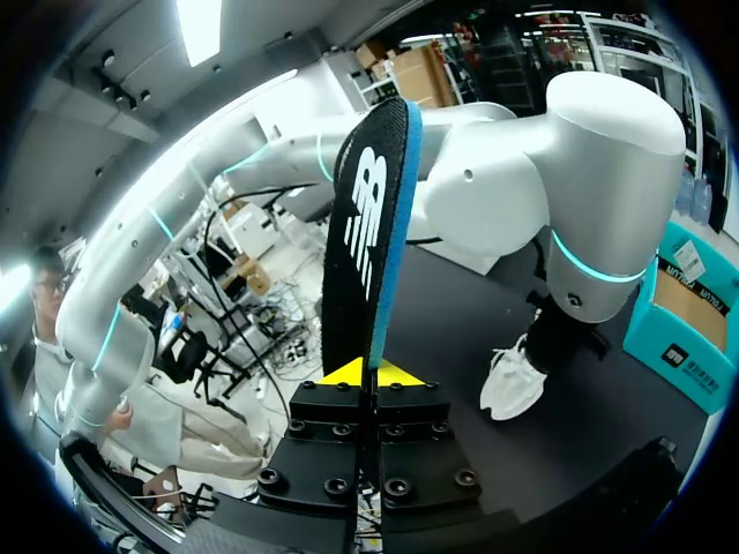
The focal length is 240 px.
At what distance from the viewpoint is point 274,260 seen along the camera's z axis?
3.370 metres

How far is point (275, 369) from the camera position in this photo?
1742mm

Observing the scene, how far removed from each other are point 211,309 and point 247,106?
368.0 centimetres

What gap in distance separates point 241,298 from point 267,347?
65.0 cm

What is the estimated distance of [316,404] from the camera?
0.239 feet

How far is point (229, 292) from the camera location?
2172 millimetres

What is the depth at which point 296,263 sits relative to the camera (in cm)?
294.4

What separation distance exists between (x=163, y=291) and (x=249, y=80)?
12.898 ft

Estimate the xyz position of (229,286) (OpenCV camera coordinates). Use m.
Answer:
(-1.434, 0.149, 2.175)

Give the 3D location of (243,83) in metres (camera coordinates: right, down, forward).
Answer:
(-2.306, -3.389, 2.958)

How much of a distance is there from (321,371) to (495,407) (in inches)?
56.46

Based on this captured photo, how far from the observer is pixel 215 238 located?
3.882 meters

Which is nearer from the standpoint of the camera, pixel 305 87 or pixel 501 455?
pixel 501 455

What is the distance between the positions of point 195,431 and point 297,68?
208.54 inches

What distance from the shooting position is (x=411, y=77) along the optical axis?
8.701 ft

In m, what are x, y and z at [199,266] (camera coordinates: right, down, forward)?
(-1.412, -0.049, 1.651)

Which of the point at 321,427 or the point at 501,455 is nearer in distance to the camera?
the point at 321,427

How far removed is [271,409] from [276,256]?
2.380 metres

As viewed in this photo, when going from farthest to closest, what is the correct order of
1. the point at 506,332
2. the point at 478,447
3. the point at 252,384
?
the point at 252,384, the point at 506,332, the point at 478,447

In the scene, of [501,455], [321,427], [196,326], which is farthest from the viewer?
[196,326]

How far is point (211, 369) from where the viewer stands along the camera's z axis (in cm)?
193.4

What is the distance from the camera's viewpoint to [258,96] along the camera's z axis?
3.233m

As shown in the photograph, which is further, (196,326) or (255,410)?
(196,326)
